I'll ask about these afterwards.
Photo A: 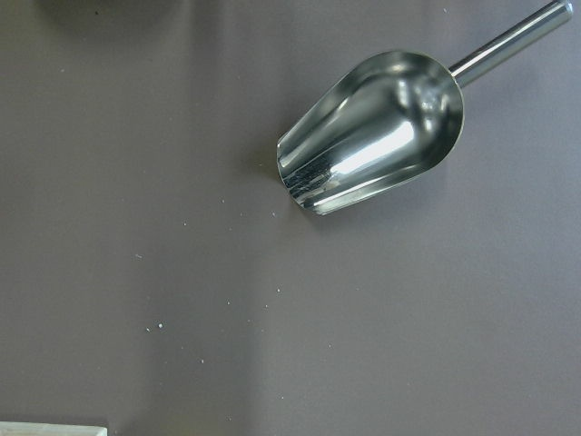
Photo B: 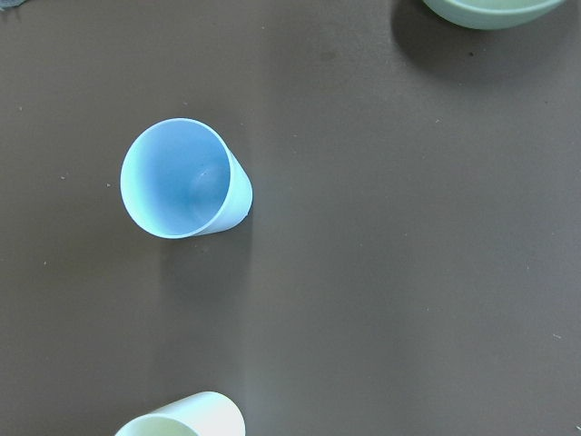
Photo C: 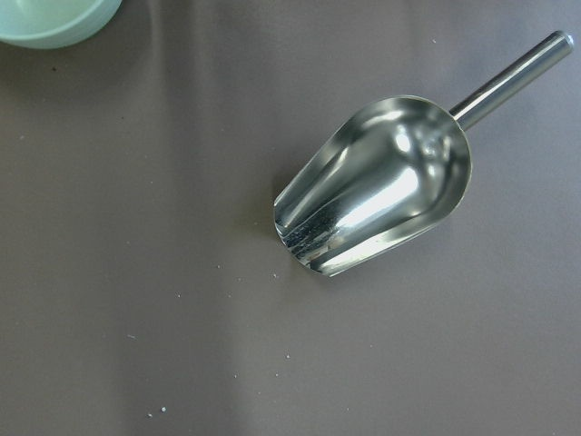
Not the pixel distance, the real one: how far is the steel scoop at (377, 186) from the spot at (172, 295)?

17.4 centimetres

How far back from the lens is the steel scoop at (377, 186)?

30.1 centimetres

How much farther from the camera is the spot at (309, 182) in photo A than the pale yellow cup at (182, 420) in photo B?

8.1 centimetres

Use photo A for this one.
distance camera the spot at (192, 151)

35.4 centimetres

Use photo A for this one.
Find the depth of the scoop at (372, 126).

32.0 centimetres

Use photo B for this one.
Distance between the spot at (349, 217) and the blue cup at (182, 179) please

13.5 centimetres

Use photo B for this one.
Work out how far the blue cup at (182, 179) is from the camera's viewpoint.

33.0 centimetres

